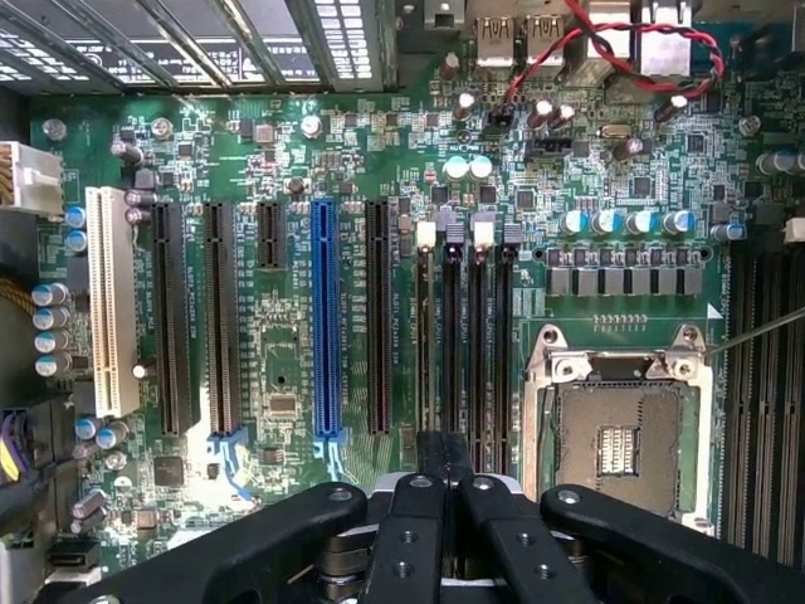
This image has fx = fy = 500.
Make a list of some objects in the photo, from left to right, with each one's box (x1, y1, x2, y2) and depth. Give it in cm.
white cable connector: [0, 141, 64, 218], 17.6 cm
green computer motherboard: [31, 69, 800, 571], 19.8 cm

